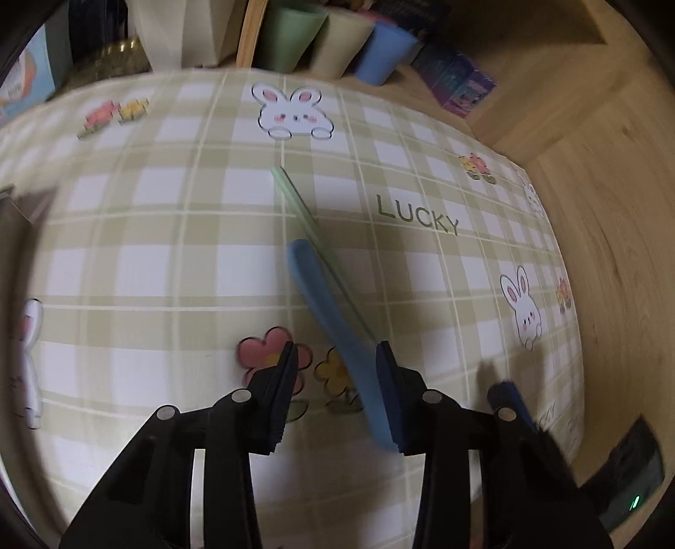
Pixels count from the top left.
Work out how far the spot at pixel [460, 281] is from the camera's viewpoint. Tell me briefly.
0.206 metres or so.

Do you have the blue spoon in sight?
yep

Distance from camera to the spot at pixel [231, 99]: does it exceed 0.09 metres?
yep

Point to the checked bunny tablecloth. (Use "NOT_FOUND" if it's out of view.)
[169, 236]

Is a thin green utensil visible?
yep

